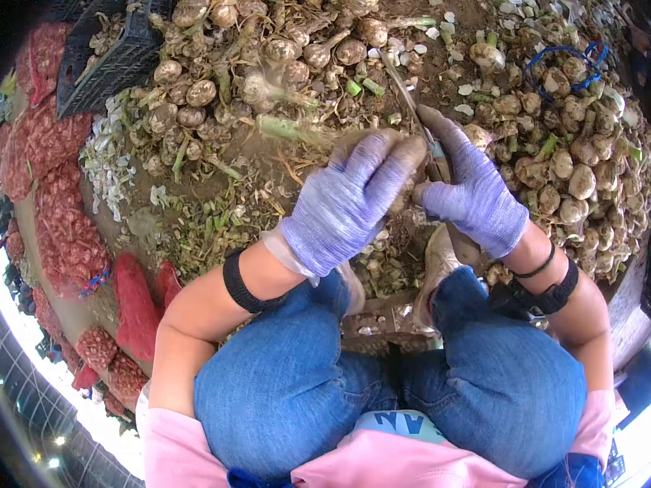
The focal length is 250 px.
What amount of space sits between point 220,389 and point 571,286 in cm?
31.7

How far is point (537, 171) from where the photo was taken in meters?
0.30

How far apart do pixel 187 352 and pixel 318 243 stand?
0.18 meters

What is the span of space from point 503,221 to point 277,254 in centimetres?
19.5

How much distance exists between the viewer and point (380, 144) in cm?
17.2

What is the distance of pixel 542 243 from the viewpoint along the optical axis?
15.5 cm

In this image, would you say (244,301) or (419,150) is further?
(244,301)

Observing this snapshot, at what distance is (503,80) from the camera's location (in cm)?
30.3

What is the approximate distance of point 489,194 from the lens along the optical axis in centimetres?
16.2

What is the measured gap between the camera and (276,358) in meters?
0.18

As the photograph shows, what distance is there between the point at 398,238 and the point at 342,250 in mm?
331

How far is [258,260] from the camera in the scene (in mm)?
236

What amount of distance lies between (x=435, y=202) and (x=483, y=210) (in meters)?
0.04

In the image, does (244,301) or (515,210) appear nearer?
(515,210)

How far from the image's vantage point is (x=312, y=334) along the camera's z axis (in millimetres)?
231

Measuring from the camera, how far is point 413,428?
0.554 ft

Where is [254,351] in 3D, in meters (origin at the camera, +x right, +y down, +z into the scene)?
(-0.060, 0.088, 0.185)

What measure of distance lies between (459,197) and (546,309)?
0.15 metres

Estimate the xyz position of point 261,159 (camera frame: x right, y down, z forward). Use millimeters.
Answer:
(-138, -177, 492)

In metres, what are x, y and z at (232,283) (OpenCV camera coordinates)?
(-0.092, 0.039, 0.231)
